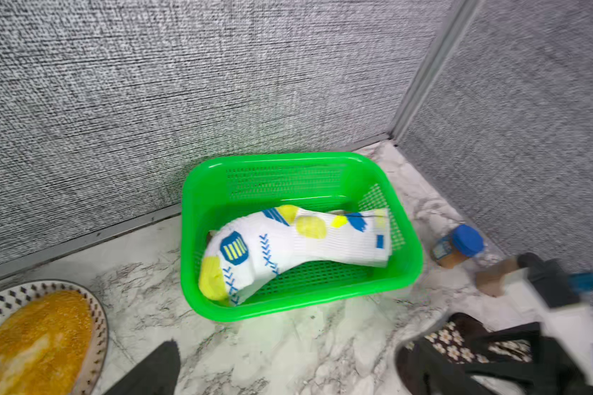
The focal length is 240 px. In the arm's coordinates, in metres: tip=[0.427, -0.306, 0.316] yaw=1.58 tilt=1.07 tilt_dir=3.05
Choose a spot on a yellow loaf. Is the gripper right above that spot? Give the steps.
Yellow loaf: at (23, 354)
Where the gripper would land: (254, 378)
Offset right in the picture ~ -0.257 m
Offset up in the picture ~ 0.018 m
Picture right, in the arm's axes = (cos(yaw), sin(yaw)) = (cos(1.58), sin(1.58)) = (-0.009, 1.000)
Picture up, in the arm's axes = (-sin(yaw), cos(yaw)) = (-1.000, -0.009)
Move = offset right * picture right + offset up * picture up = -0.257 * (-0.009, 1.000) + 0.018 * (-1.000, -0.009) = (-0.016, -0.257) m
Goal = tip + move = (0.427, -0.306) + (-0.016, -0.257) = (0.411, -0.563) m
Distance to move = sqrt((-0.016)**2 + (-0.257)**2) = 0.257 m
Lined up (within 0.02 m)? 0.257 >= 0.02, so no
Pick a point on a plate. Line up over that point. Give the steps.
Plate: at (99, 320)
Where the gripper would land: (254, 378)
Offset right in the picture ~ -0.216 m
Offset up in the picture ~ 0.061 m
Picture right, in the arm's axes = (cos(yaw), sin(yaw)) = (cos(1.58), sin(1.58)) = (-0.009, 1.000)
Picture up, in the arm's axes = (-sin(yaw), cos(yaw)) = (-1.000, -0.009)
Move = offset right * picture right + offset up * picture up = -0.216 * (-0.009, 1.000) + 0.061 * (-1.000, -0.009) = (-0.059, -0.217) m
Goal = tip + move = (0.427, -0.306) + (-0.059, -0.217) = (0.368, -0.523) m
Distance to move = sqrt((-0.059)**2 + (-0.217)**2) = 0.225 m
Lined up before moving (within 0.02 m)? 0.225 >= 0.02, so no
